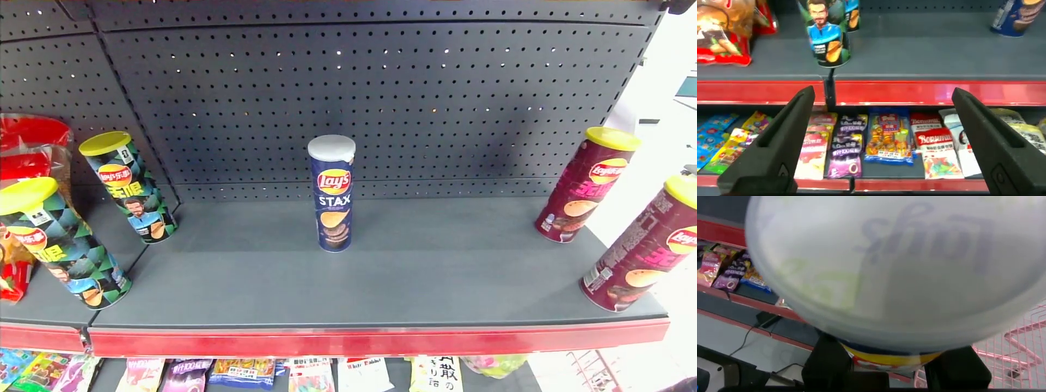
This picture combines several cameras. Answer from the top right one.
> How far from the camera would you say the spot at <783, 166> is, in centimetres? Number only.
7.9
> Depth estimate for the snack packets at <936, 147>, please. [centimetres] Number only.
61.3
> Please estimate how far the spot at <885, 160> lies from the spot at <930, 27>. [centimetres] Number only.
41.8
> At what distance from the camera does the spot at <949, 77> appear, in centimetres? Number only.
28.1
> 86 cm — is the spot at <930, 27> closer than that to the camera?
yes
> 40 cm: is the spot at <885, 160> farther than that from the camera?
yes
